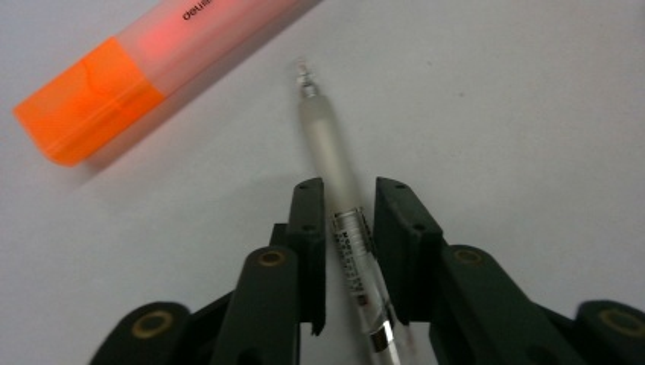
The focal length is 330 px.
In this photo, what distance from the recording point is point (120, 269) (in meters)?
0.113

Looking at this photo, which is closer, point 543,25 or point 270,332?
point 270,332

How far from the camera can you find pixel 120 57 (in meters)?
0.106

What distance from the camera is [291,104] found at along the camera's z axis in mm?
119

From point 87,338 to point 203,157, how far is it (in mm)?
72

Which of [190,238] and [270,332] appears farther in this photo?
[190,238]

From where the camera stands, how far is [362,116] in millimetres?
118

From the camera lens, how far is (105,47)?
107 millimetres

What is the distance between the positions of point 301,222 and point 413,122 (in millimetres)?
64

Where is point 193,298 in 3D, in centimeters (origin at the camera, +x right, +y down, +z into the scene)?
(-4.3, 3.9, 11.1)

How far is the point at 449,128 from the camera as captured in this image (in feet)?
0.382

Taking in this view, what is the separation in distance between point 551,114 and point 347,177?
0.079 metres

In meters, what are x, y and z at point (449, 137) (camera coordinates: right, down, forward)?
(0.045, -0.016, 0.116)

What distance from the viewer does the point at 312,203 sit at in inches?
3.25

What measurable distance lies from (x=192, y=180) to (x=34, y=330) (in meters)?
0.073

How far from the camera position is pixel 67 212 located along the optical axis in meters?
0.116

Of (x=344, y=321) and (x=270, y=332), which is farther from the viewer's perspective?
(x=344, y=321)
